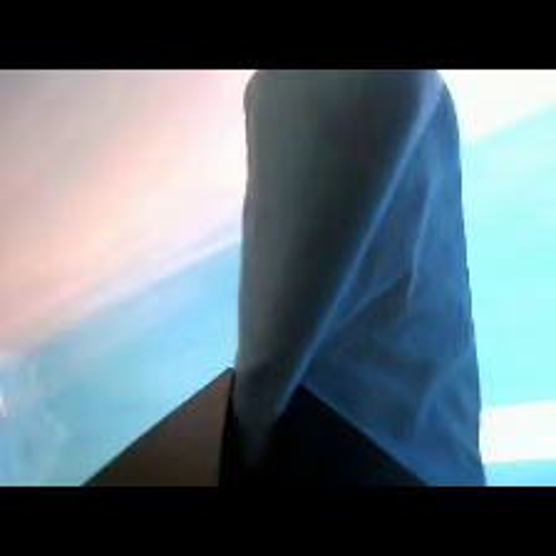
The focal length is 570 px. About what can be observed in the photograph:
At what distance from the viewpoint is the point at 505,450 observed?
1.305 ft

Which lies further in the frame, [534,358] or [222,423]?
[534,358]

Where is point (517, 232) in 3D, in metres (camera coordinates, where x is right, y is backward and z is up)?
(0.183, -0.379, 0.051)

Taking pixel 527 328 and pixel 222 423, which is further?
pixel 527 328

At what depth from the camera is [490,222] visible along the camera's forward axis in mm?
390

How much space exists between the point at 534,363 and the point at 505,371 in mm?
20

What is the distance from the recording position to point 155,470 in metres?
0.104

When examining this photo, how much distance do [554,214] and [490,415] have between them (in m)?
0.143

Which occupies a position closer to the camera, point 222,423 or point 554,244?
point 222,423

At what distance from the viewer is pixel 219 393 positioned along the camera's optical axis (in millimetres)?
146

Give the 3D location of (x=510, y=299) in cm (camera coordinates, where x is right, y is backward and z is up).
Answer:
(18.1, -38.5, 0.7)

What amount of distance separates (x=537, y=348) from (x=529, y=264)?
56 mm

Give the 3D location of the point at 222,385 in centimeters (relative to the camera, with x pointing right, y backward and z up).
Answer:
(-0.5, -15.3, -2.1)

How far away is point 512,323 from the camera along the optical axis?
1.265 ft

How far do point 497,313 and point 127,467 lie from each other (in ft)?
1.141

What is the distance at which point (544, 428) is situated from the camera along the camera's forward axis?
379 millimetres

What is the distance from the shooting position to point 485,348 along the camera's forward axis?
400mm

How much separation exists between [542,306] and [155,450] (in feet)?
1.104

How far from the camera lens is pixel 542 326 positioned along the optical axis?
37.3 centimetres

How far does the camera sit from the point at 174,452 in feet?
0.365

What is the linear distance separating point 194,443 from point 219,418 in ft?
0.054
